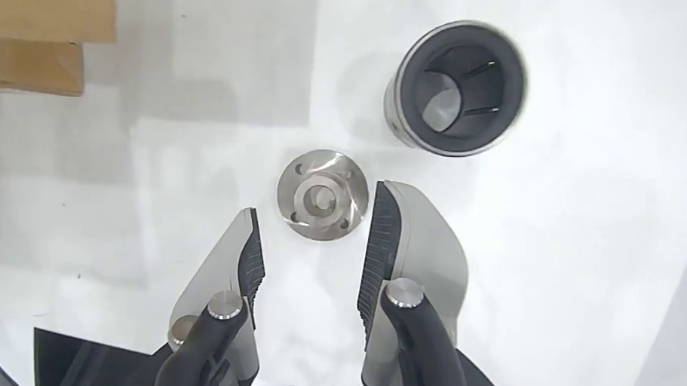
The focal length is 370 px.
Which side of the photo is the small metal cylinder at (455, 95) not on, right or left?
left
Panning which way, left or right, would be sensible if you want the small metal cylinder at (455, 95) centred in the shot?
right
